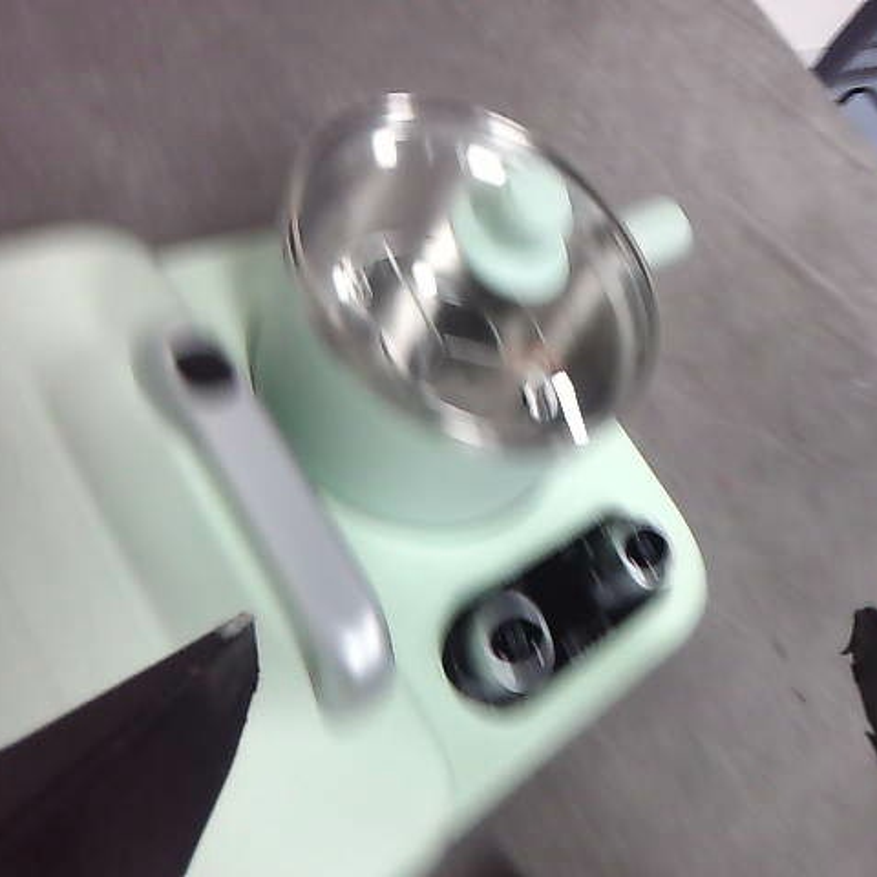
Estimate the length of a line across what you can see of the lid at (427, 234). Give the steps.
Physical span ~ 15.5 cm
Edges: (322, 130), (608, 415)
Span in pixels = sqrt((608 - 322)**2 + (415 - 130)**2) = 404 px
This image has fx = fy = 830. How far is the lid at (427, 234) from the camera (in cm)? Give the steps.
Distance = focal length * physical span / span in pixels = 830 * 15.5 / 404 = 31.8 cm
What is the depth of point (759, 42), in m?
0.860
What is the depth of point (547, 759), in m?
0.404
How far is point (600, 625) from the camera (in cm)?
38.0
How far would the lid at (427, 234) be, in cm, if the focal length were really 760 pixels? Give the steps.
Distance = focal length * physical span / span in pixels = 760 * 15.5 / 404 = 29.2 cm
